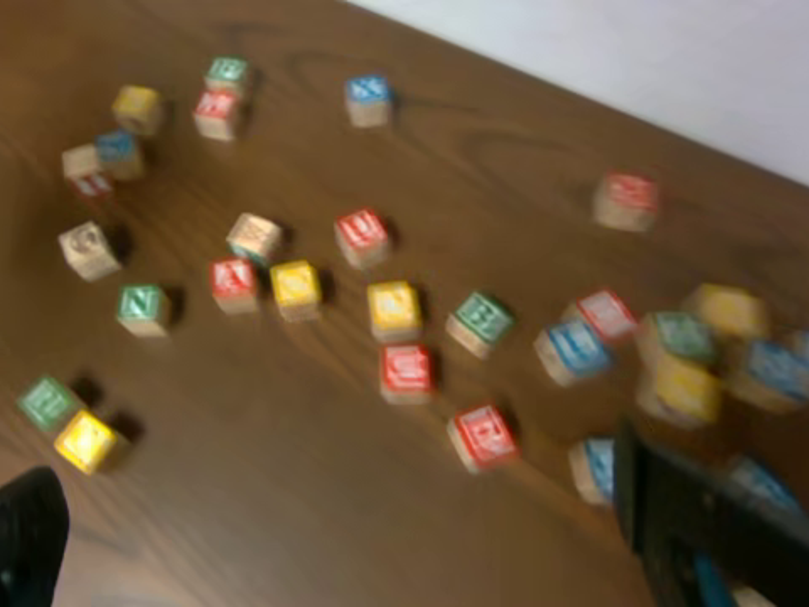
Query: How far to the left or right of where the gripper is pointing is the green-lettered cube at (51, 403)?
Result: 7.7 inches left or so.
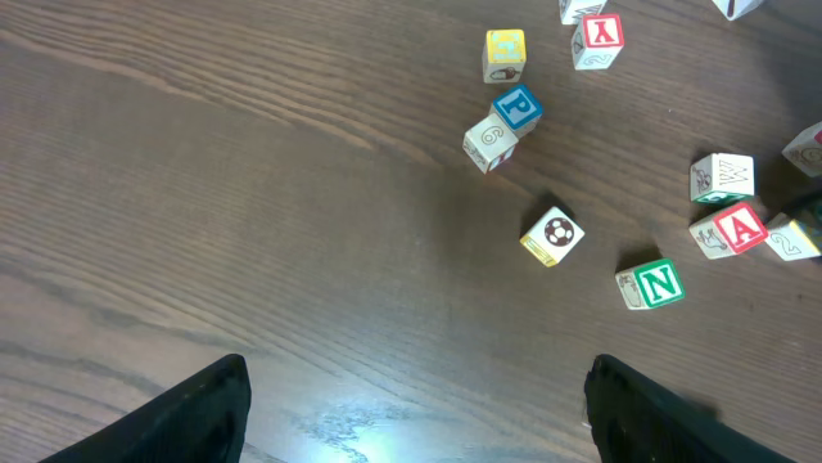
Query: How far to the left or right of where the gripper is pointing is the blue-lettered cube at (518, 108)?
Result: 3.2 inches right or so.
